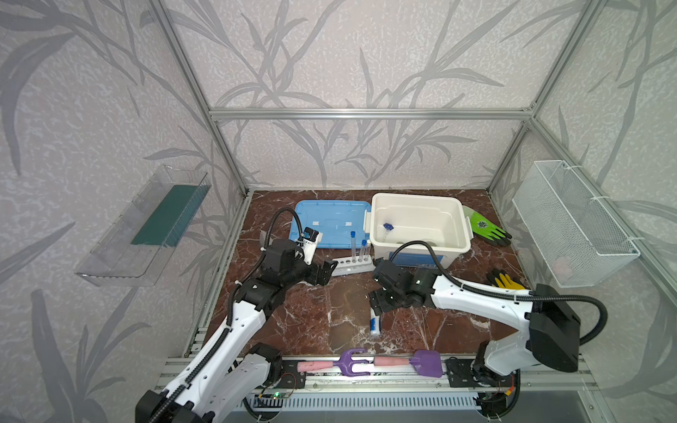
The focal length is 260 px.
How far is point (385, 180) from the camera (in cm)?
126.4
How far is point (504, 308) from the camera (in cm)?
46.5
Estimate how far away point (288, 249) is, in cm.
59.3
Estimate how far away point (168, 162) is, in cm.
79.7
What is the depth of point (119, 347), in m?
0.63
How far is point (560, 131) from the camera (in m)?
0.88
